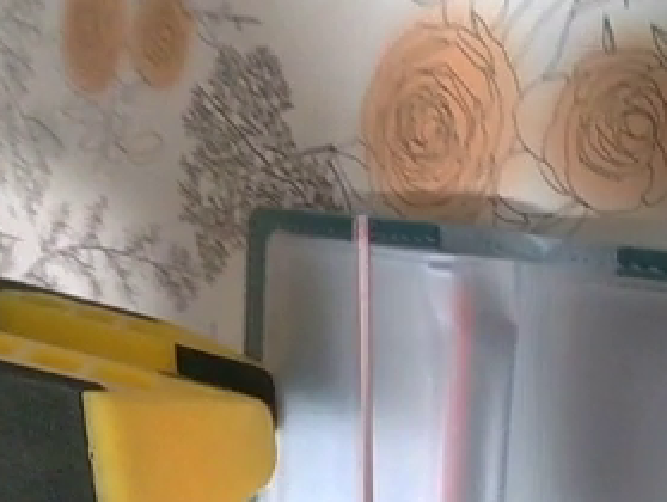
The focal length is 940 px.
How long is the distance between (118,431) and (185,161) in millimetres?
118

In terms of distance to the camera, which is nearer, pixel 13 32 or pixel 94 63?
pixel 94 63

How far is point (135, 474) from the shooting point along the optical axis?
0.15 m

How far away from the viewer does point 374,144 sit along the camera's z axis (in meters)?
0.19

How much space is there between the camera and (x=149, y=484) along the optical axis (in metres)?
0.15

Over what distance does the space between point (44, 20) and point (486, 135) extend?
0.20 metres

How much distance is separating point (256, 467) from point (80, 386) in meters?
0.04

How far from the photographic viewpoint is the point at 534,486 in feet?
0.48

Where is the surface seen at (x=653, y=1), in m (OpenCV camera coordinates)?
(0.049, -0.038, 0.145)

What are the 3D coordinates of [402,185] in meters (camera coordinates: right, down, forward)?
(0.014, -0.013, 0.188)

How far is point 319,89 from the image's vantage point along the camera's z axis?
0.21 metres

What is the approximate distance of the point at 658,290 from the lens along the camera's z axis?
0.13 metres

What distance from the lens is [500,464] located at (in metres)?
0.15

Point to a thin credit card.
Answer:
(366,436)

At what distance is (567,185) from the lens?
0.16 m

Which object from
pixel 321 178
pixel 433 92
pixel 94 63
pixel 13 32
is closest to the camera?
pixel 433 92

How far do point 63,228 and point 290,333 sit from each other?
0.443 ft

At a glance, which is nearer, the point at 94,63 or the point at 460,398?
the point at 460,398
